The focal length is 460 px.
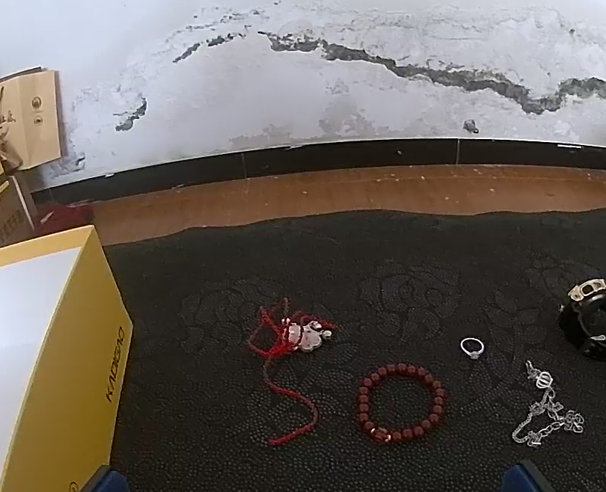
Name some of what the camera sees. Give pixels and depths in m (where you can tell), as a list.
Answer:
- red bead bracelet (401, 402)
- black watch (599, 320): 0.351 m
- red cord charm (309, 336)
- silver ring (472, 348)
- silver chain (545, 410)

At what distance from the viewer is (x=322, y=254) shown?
45.6 cm

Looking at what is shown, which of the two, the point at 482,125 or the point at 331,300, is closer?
the point at 331,300

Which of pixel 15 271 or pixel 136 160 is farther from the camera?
pixel 136 160

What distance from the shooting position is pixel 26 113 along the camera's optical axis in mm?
1334

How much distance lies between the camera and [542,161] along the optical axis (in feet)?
5.424

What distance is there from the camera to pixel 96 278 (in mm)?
320

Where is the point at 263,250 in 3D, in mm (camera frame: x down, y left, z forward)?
(4, 40, 473)

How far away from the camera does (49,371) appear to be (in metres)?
0.222

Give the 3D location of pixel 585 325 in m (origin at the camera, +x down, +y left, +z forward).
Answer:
(0.056, -0.233, 0.323)

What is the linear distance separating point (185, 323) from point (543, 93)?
65.44 inches

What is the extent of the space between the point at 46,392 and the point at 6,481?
64mm

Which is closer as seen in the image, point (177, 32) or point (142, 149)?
point (177, 32)

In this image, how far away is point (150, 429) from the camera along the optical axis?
29.5 cm

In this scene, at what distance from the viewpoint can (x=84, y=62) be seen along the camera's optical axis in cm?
140.9

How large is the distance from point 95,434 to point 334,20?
1469 mm

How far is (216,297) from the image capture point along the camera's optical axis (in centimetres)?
41.5

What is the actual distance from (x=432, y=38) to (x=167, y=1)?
2.903ft
